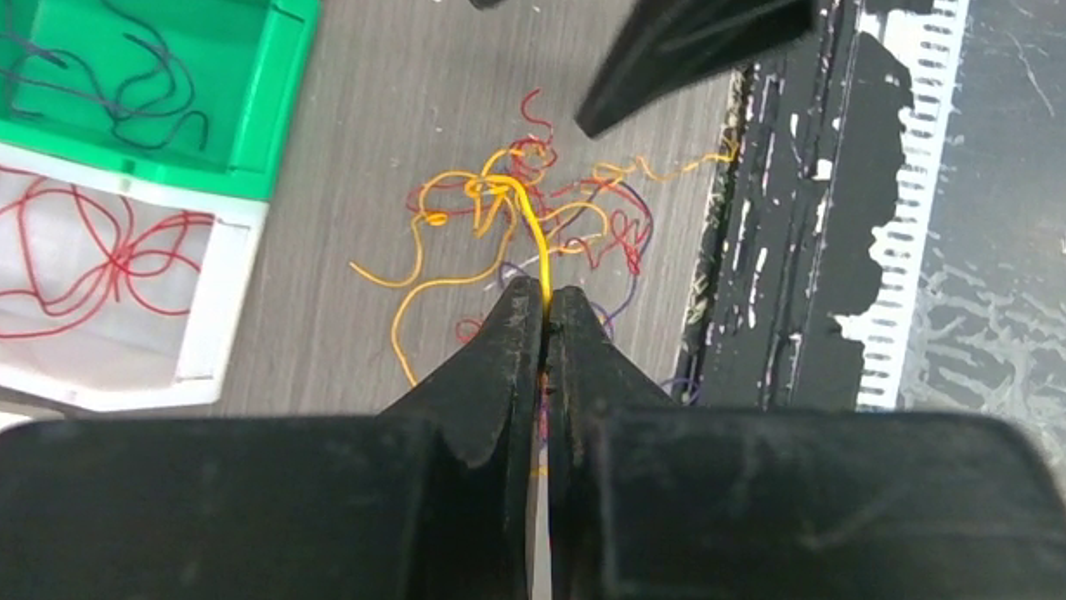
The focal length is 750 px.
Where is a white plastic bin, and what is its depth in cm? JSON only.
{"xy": [132, 358], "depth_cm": 43.5}
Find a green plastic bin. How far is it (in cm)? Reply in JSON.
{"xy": [106, 45], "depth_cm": 44.7}
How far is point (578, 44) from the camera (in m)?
0.462
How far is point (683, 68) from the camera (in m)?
0.238
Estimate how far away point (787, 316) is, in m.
0.471
